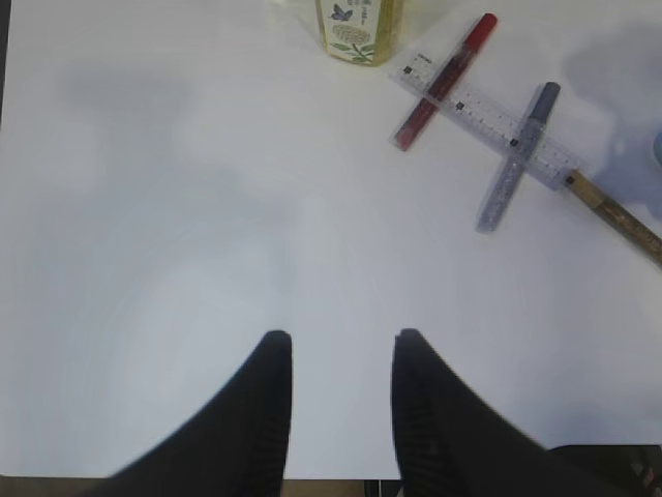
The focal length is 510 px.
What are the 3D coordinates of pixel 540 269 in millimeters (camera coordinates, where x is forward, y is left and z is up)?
(391, -160, -29)

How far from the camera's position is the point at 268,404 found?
0.293ft

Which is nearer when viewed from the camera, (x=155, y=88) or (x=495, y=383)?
(x=495, y=383)

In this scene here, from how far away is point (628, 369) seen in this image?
37.9cm

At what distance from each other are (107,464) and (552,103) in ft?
1.440

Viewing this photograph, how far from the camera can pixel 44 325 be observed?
15.85 inches

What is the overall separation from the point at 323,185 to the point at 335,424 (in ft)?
0.600

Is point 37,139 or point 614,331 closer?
point 614,331

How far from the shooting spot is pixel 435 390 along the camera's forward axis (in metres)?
0.089

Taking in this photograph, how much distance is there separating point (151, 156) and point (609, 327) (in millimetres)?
380

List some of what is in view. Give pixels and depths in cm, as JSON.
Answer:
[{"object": "silver glue pen", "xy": [515, 154], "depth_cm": 39.7}, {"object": "ruler", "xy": [487, 122], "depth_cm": 40.7}, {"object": "red glue pen", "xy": [446, 79], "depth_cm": 40.6}]

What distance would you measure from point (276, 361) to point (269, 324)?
301 mm

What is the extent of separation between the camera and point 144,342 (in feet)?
1.303

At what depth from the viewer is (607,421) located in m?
0.375

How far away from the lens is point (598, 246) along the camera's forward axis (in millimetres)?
391

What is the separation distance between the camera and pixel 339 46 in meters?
0.393

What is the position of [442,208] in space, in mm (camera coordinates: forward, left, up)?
(401, -87, 18)
